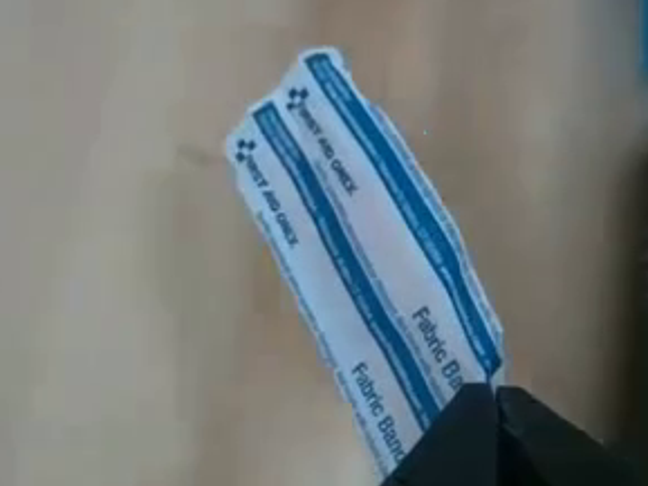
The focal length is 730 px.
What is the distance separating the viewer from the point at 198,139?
204 millimetres

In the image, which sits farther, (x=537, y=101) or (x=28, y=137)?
(x=537, y=101)

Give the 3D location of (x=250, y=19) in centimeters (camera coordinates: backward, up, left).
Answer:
(-22.3, 6.5, 2.1)

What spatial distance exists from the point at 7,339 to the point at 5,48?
0.075 m

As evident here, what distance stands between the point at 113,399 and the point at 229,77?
9.5 cm

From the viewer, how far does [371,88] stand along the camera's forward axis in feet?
0.745

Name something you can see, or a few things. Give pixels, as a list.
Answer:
- narrow white-and-blue strip packet (359,267)

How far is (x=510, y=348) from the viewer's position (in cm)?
20.7

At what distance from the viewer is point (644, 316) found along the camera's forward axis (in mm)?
199

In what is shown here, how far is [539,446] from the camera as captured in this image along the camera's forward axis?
0.079 metres

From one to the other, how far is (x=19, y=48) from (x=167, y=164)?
0.151 feet

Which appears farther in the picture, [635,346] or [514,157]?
[514,157]

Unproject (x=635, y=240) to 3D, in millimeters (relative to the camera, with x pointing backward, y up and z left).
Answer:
(-222, 1, -100)

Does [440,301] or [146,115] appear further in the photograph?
[146,115]

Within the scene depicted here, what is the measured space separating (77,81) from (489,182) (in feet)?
0.394

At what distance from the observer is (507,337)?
0.209 metres

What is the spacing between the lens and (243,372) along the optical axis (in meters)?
0.183

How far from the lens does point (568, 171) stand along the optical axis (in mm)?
239
